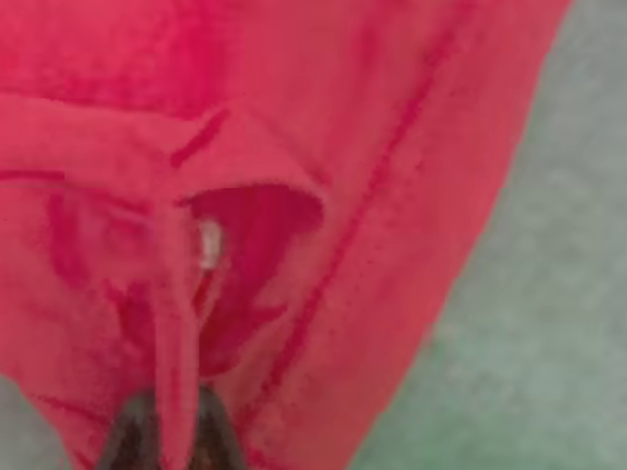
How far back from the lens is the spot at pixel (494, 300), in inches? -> 4.7in.
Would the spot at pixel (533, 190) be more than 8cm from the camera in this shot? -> Yep.
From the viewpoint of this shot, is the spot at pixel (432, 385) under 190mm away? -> Yep.
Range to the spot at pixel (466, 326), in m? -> 0.118m.
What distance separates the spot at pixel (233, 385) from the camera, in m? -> 0.102m.
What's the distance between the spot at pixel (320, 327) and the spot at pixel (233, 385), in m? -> 0.016m.
